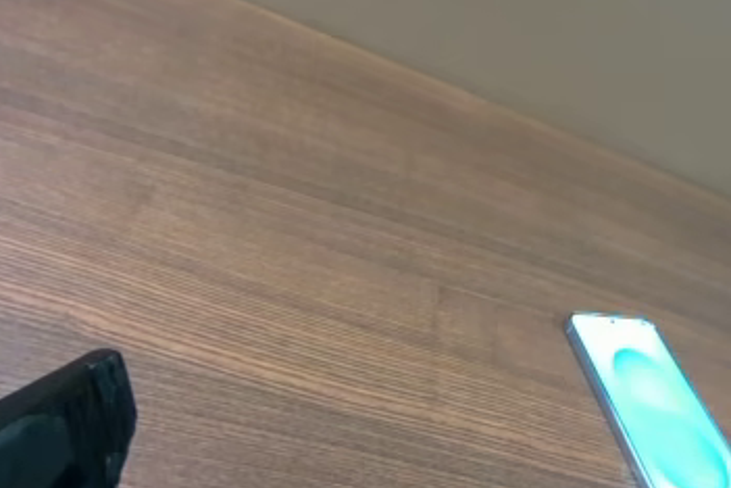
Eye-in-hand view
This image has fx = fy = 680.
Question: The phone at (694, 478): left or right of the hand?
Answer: right

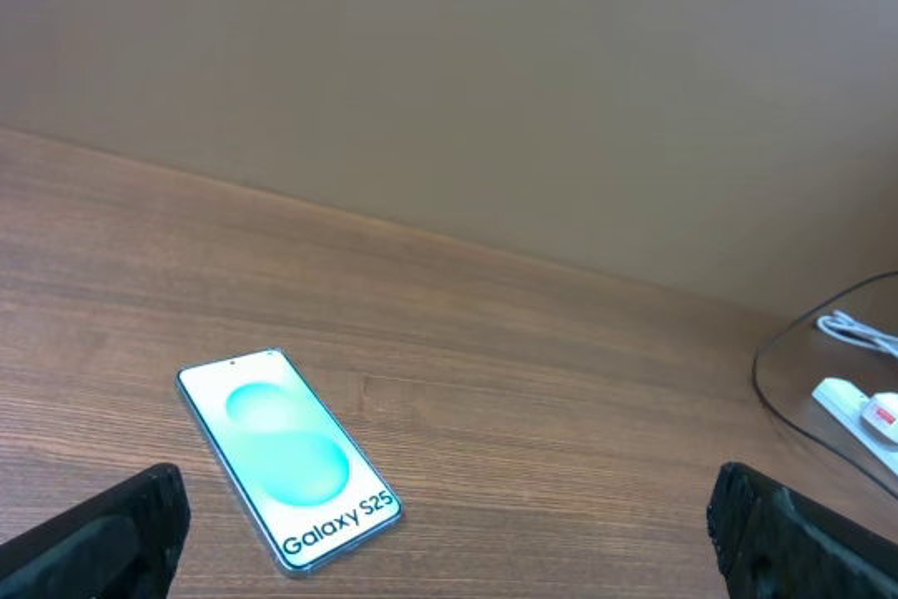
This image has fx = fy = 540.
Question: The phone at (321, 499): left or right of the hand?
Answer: left

